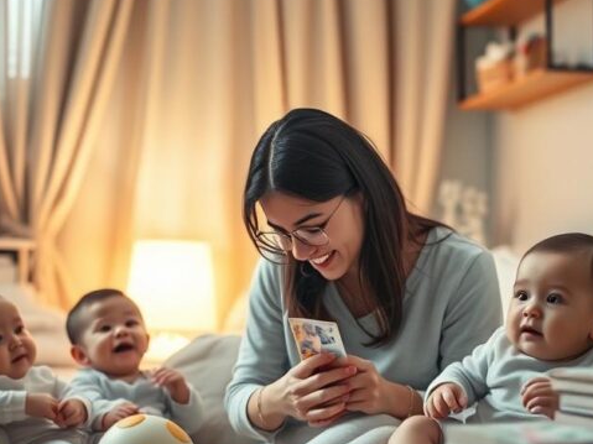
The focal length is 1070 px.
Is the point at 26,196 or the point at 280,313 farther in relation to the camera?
the point at 26,196

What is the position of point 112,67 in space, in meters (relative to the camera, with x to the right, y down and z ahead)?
(-0.70, -0.59, 4.07)

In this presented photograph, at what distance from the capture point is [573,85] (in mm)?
3533

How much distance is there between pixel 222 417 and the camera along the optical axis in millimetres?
2271

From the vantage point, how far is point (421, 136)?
4257mm

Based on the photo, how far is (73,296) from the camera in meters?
4.08

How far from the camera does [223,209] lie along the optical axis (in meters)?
4.16

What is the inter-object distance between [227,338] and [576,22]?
1757 millimetres

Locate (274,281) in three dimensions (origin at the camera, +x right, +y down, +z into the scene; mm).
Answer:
(-40, 108, 1937)

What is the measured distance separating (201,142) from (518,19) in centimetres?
130

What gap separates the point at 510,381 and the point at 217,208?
8.74 feet

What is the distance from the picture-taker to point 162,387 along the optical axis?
2.21 metres

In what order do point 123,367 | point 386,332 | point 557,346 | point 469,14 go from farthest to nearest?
1. point 469,14
2. point 123,367
3. point 386,332
4. point 557,346

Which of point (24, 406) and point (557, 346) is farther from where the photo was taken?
point (24, 406)

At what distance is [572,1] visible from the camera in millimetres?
3579

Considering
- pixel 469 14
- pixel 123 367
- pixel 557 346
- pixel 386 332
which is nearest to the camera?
pixel 557 346

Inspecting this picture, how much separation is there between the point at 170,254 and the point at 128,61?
898mm

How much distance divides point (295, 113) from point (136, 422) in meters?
0.58

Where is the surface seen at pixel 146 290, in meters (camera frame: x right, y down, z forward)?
(-0.52, 0.23, 3.69)

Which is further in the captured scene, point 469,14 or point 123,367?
point 469,14

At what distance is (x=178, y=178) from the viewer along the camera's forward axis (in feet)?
13.8

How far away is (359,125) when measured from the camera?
166 inches

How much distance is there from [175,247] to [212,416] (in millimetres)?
1594
